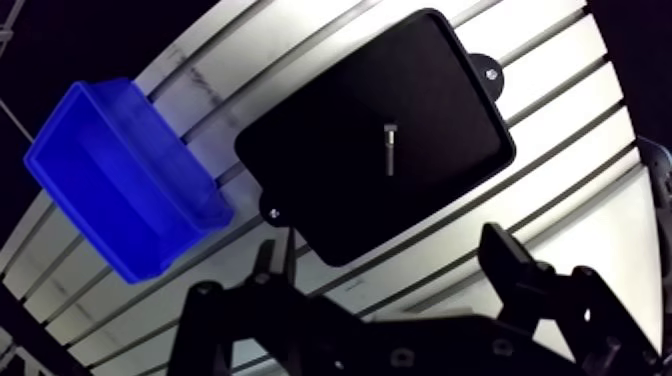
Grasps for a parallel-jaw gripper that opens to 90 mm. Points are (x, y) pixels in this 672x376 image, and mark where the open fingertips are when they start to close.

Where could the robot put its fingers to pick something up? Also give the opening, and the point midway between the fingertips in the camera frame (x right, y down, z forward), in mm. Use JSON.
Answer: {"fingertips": [[362, 146], [413, 145]], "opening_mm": 42, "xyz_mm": [54, -38, 309]}

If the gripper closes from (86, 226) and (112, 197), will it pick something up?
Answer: Yes

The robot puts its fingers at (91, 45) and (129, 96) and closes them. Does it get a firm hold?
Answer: No

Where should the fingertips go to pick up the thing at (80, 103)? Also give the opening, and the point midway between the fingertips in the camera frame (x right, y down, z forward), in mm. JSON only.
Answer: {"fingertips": [[60, 85], [95, 129]], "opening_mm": 54, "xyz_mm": [-207, -72, 272]}

